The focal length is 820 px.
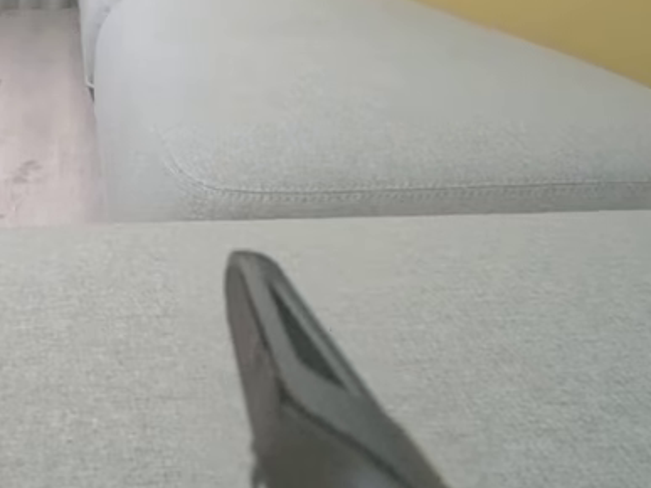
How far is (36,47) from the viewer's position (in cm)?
269.2

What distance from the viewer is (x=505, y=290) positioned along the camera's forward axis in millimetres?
428

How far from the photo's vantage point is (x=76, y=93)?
2176 mm

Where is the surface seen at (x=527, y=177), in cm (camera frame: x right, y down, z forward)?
(15.4, -5.5, 74.1)

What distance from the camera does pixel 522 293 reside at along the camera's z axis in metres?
0.425

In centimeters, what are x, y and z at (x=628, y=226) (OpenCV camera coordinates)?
(16.2, -1.1, 53.0)

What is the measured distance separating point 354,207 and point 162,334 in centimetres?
35.5

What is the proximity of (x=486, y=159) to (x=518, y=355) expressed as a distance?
399mm

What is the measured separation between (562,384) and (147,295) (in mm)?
175

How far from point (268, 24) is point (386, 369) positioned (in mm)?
890

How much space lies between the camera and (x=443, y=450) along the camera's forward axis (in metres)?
0.307

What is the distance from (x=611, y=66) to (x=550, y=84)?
24.4 centimetres

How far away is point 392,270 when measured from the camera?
1.452ft

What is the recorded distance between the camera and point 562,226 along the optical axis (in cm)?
51.9

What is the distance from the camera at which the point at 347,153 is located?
72.1cm

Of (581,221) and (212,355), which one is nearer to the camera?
(212,355)

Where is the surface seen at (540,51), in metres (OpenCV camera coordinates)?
(0.255, -0.241, 1.141)

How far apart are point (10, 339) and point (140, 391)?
0.069m

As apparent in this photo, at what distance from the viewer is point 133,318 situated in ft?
1.204
